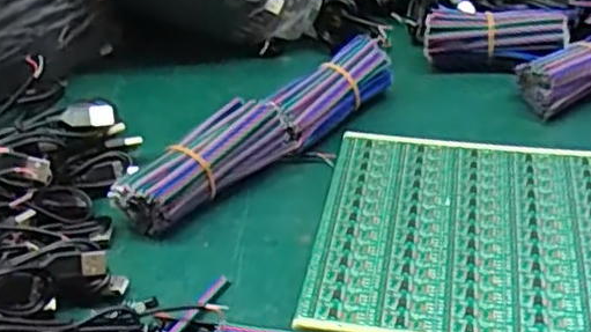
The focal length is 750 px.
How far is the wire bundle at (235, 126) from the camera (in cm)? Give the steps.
Endpoints: (119, 210), (388, 55)
Real size ≈ 19.8 cm
Size in the image = √((388 − 119)² + (210 − 55)²) = 310 px
Depth = focal length × real size ÷ size in the image = 750 × 19.8 ÷ 310 = 47.9 cm
